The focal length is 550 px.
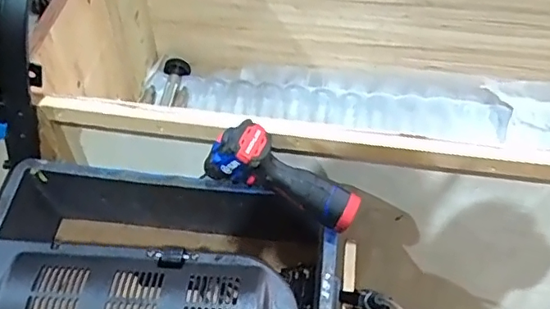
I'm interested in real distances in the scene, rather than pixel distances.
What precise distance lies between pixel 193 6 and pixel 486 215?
0.849 m

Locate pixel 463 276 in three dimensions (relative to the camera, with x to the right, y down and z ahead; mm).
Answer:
(343, 222, 994)

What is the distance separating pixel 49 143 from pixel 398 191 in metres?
0.535

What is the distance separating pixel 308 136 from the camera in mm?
732

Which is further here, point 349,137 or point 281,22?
point 281,22

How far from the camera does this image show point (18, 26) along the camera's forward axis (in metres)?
0.659

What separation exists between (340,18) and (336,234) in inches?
29.06

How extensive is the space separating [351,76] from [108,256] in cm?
99.0

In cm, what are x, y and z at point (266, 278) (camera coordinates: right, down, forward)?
(-0.8, 11.6, 51.2)

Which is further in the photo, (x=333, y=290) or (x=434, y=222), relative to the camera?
(x=434, y=222)

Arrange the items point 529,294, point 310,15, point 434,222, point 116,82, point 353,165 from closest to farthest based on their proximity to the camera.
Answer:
point 353,165, point 434,222, point 529,294, point 116,82, point 310,15

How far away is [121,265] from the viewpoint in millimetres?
521

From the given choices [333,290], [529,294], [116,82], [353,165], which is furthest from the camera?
[116,82]

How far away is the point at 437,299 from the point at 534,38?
27.11 inches

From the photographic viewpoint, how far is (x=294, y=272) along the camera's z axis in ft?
2.838

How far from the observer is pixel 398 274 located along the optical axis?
101.4 centimetres

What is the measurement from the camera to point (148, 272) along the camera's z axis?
1.668ft

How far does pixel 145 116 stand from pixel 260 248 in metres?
0.288

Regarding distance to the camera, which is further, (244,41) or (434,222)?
(244,41)

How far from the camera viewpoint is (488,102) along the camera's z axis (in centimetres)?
138.0

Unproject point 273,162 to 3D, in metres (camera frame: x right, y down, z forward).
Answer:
(-0.002, 0.011, 0.706)

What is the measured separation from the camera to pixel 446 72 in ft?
4.542

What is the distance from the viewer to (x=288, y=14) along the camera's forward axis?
130.5cm
